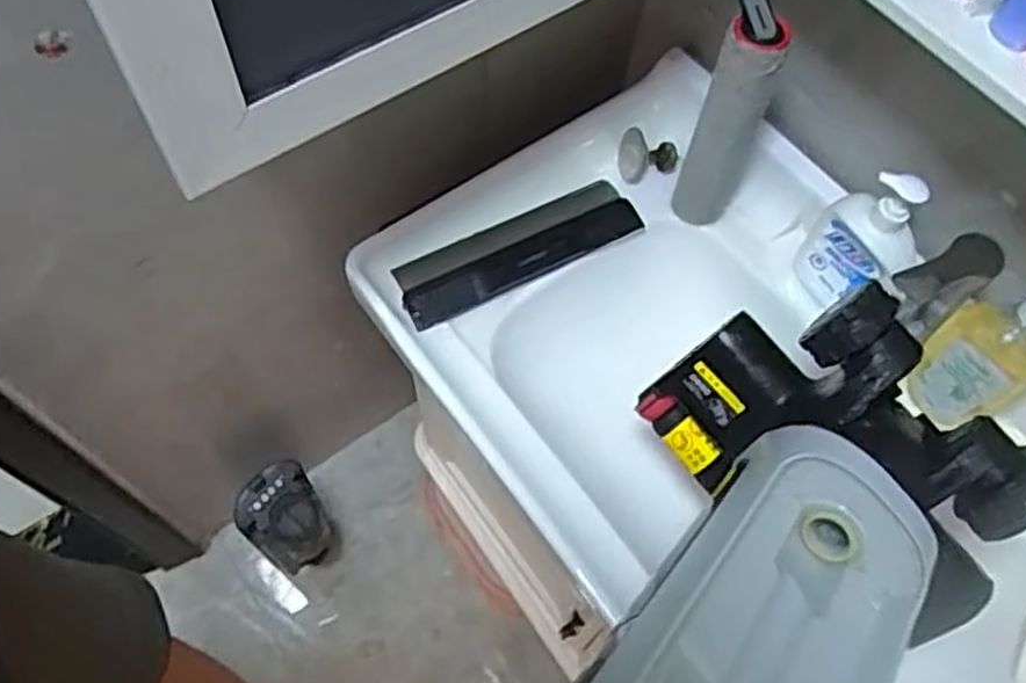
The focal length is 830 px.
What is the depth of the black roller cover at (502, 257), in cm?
89.3
